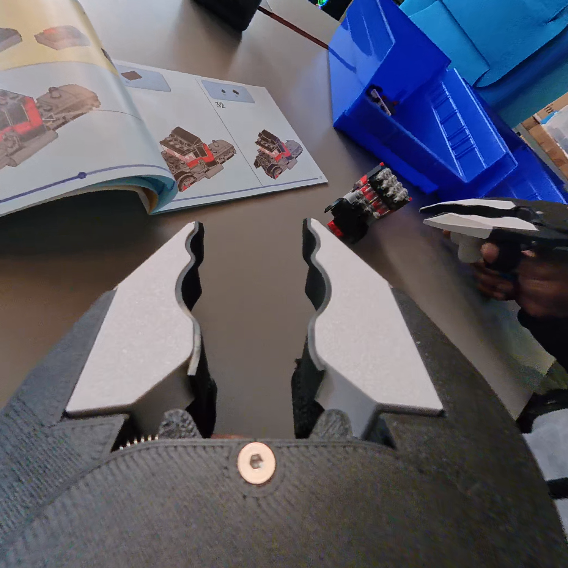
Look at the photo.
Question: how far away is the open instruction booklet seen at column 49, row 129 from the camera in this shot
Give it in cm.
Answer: Approximately 11.8 cm.

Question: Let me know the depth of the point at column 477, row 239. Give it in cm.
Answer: Depth: 36.4 cm.

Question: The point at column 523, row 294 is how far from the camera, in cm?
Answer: 39.1 cm or so.

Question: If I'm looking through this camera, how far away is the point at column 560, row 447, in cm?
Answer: Approximately 29.1 cm.

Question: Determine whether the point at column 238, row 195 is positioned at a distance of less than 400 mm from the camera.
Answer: Yes

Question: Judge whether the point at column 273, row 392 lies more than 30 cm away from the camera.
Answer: No

